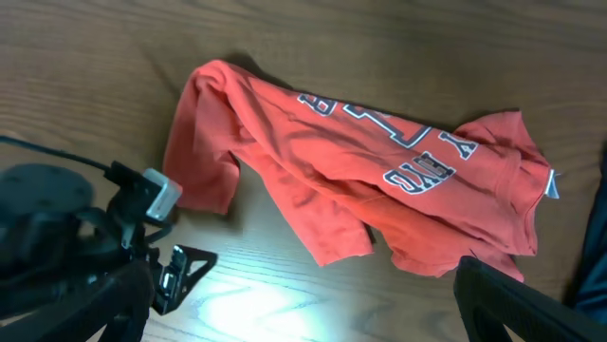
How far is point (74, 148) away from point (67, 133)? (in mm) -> That's roughly 26 mm.
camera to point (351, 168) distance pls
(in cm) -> Looks like 38.1 cm.
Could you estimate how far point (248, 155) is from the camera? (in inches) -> Somewhere near 16.6 in.
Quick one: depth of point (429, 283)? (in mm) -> I'd say 419 mm.
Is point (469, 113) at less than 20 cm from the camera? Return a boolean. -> False
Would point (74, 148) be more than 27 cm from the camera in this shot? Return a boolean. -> True
